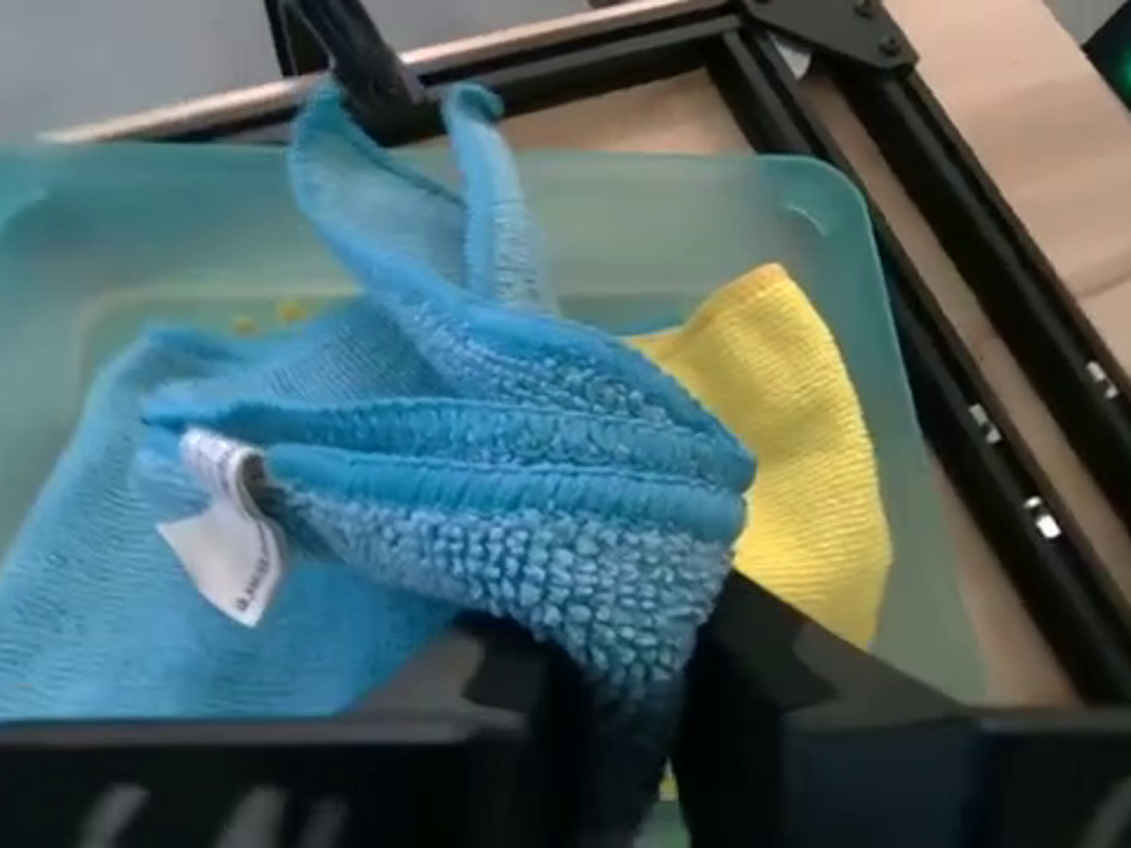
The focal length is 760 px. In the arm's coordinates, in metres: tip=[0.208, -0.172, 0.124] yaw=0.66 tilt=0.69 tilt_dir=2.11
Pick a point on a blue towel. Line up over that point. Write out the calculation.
Blue towel: pixel (458, 472)
Going straight down, the gripper lands at: (614, 554)
Offset right in the image ~ -0.022 m
Offset up in the image ~ 0.004 m
Image right, in the arm's axes = (cos(yaw), sin(yaw)) = (cos(0.66), sin(0.66)) = (0.790, 0.613)
Image up, in the arm's axes = (-sin(yaw), cos(yaw)) = (-0.613, 0.790)
Move = offset right * image right + offset up * image up = -0.022 * (0.790, 0.613) + 0.004 * (-0.613, 0.790) = (-0.020, -0.010) m
Target = tip + move = (0.208, -0.172) + (-0.020, -0.010) = (0.188, -0.182) m
Length of the move = sqrt((-0.020)**2 + (-0.010)**2) = 0.022 m
Lined up already (within 0.02 m)? 0.022 >= 0.02, so no
